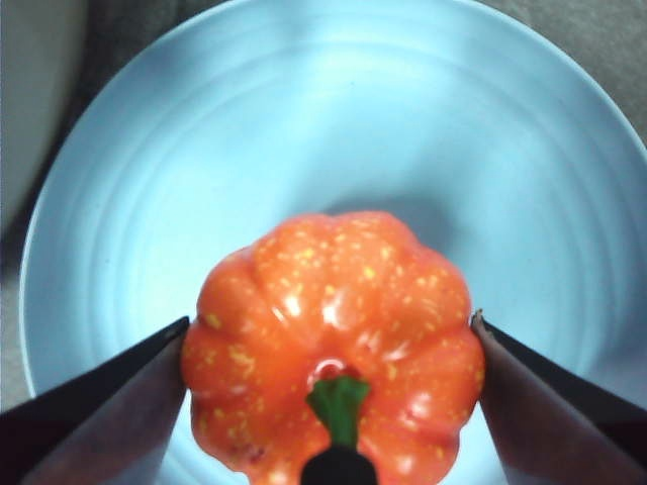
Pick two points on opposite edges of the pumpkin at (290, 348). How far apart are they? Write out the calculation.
Real size ≈ 7.2 cm
Endpoints: (183, 348), (480, 348)
Size in the image = 480 − 183 = 297 px
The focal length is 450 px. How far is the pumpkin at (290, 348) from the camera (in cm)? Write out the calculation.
Depth = focal length × real size ÷ size in the image = 450 × 7.2 ÷ 297 = 10.9 cm
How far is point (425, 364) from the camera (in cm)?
10.4
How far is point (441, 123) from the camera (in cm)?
15.8
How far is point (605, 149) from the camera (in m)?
0.141
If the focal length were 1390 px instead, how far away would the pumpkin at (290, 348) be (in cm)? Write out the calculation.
Depth = focal length × real size ÷ size in the image = 1390 × 7.2 ÷ 297 = 33.7 cm
